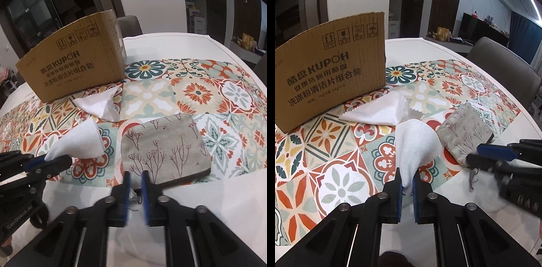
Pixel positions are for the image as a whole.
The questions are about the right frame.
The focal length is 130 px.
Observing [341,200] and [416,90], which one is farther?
[416,90]

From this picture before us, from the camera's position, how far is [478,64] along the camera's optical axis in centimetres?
46.0

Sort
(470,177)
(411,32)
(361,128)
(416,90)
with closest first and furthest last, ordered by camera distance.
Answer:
1. (470,177)
2. (361,128)
3. (416,90)
4. (411,32)

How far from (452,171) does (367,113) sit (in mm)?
152

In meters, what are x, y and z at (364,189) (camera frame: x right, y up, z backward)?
(-0.053, -0.066, -0.135)

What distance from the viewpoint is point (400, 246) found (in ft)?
0.325

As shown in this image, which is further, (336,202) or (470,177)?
(470,177)

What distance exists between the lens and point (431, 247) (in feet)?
0.329

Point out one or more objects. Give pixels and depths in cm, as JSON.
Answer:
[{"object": "thin white cloth", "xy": [375, 113], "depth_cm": 18.7}, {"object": "white knit cloth", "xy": [417, 142], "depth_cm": 11.7}, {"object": "open cardboard box", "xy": [322, 67], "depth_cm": 13.3}, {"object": "patterned mat", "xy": [326, 164], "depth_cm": 14.6}]

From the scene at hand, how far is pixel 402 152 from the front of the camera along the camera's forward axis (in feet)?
0.375

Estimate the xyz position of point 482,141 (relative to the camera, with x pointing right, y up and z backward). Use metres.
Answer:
(0.117, -0.012, -0.174)

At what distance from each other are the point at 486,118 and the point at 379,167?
22.0cm

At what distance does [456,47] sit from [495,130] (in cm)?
256.2

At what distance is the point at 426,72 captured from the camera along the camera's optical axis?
29.4 cm

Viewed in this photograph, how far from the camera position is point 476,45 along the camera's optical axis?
0.436 meters

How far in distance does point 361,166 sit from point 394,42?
0.548 m

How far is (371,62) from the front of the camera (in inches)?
6.99

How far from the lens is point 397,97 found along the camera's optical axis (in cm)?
19.5
